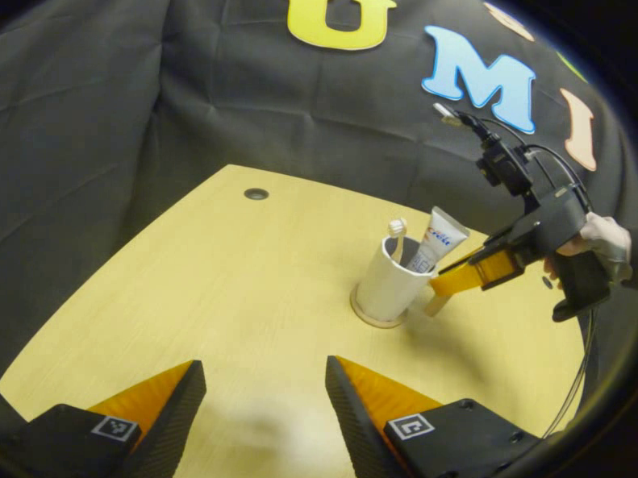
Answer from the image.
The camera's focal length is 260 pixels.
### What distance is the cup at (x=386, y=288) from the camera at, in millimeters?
335 millimeters.

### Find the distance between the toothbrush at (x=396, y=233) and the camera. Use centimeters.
The camera is 31.7 centimeters from the toothbrush at (x=396, y=233).

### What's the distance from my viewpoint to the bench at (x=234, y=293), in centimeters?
36.1 centimeters or so.

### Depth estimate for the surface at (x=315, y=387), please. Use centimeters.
Looks like 26.5 centimeters.

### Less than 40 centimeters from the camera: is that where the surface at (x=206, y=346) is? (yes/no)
Yes.

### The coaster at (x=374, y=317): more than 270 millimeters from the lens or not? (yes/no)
Yes.

